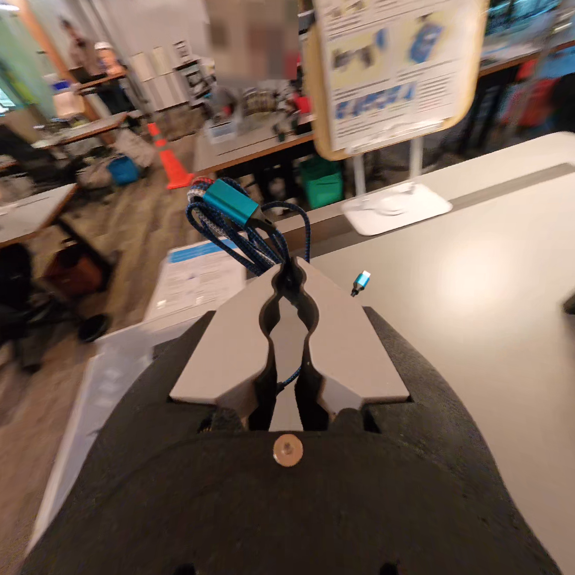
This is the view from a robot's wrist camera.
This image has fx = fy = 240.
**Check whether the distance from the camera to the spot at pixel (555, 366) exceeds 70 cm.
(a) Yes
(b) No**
b

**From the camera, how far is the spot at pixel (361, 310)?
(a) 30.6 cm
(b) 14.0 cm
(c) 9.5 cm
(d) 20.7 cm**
c

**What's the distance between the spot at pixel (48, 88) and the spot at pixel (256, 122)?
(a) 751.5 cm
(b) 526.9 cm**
b

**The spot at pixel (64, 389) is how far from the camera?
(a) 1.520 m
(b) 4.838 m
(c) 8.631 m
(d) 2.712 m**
a

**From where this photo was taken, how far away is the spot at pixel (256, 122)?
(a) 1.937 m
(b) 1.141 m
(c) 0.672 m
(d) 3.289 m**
a

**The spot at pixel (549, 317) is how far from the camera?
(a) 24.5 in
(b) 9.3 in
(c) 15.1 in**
c

